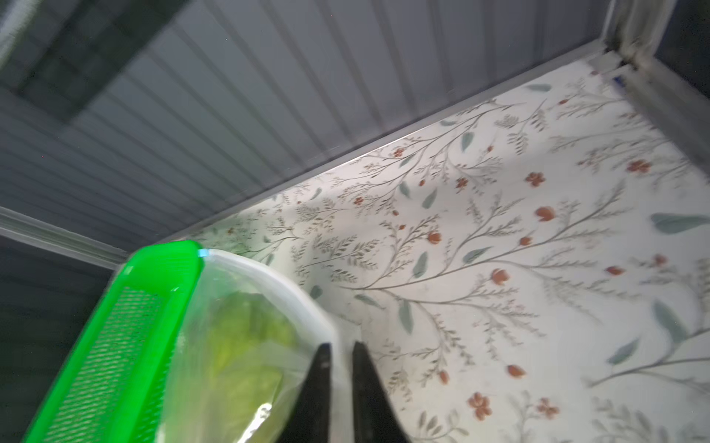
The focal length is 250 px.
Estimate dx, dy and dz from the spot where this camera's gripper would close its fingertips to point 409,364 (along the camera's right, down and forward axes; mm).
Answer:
(68, 87, 151)

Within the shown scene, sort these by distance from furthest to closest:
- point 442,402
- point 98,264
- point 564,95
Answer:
1. point 98,264
2. point 564,95
3. point 442,402

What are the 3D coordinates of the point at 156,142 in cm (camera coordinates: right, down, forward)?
(-33.7, -12.4, 45.2)

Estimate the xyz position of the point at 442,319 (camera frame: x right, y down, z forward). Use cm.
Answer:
(10.0, 9.7, 24.9)

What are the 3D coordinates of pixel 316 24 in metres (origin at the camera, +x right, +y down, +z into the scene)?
(-0.032, -0.222, 0.307)

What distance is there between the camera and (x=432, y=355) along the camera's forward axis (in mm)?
239

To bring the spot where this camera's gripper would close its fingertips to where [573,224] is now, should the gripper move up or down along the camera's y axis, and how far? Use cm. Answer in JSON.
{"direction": "up", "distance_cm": 4.3}

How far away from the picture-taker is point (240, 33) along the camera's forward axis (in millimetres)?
315

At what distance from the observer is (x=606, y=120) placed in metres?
0.25

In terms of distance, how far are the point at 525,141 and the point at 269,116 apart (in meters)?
0.36

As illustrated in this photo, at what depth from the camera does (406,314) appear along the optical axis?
268 millimetres

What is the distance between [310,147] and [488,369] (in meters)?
0.40

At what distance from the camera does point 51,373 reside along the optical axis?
2.022 ft

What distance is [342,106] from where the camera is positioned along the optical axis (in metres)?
0.40

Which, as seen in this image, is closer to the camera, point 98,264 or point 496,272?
point 496,272

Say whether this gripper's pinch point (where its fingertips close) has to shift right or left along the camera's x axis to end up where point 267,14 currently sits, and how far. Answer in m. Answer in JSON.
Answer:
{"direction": "left", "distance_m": 0.088}

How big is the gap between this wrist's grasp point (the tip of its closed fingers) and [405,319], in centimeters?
19.3

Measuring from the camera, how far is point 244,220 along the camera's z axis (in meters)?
0.52

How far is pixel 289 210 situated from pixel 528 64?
16.46 inches

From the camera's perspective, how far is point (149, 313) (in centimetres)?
48.4

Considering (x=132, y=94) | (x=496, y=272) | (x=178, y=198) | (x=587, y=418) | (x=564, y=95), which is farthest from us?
(x=178, y=198)

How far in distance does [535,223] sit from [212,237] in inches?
22.15

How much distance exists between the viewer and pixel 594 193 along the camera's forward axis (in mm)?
231

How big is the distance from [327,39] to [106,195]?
596 millimetres

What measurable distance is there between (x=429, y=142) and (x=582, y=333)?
0.26 metres

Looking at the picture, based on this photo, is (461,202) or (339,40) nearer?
(461,202)

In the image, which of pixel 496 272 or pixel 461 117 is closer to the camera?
pixel 496 272
